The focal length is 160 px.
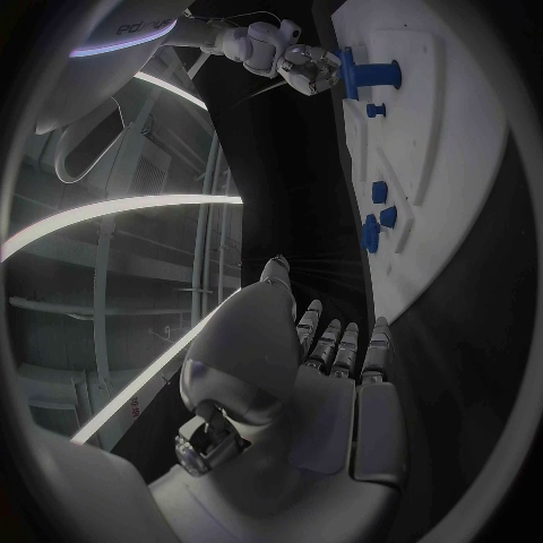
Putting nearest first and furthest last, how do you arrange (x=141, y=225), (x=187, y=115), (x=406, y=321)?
(x=406, y=321) → (x=141, y=225) → (x=187, y=115)

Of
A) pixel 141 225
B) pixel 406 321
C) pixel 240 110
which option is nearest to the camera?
pixel 406 321

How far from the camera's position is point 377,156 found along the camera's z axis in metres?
0.152

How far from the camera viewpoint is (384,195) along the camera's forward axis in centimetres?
15.0

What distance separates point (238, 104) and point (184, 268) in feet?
6.236

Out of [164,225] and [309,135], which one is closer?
[309,135]

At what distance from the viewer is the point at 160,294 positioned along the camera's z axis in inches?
74.80

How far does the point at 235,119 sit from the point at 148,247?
1.815m

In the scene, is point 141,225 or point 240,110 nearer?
point 240,110

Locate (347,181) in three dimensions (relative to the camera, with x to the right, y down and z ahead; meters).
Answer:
(0.280, -0.273, 0.490)

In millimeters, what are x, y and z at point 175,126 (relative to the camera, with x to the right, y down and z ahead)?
(-1793, -2178, 1981)

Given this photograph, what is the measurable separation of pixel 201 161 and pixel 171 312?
2321 millimetres

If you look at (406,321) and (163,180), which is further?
(163,180)

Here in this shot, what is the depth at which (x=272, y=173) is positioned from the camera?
4.844ft

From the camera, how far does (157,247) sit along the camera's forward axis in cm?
190.3

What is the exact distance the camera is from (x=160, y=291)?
6.251 ft

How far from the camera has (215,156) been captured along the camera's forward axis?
231.8 cm

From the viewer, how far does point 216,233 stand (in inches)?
95.85

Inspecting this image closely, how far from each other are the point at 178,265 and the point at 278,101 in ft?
6.886

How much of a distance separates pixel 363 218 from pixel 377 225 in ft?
0.520

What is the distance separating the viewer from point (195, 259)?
83.92 inches

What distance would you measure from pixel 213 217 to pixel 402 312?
102.96 inches

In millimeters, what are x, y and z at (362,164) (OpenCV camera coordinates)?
(171, -166, 233)
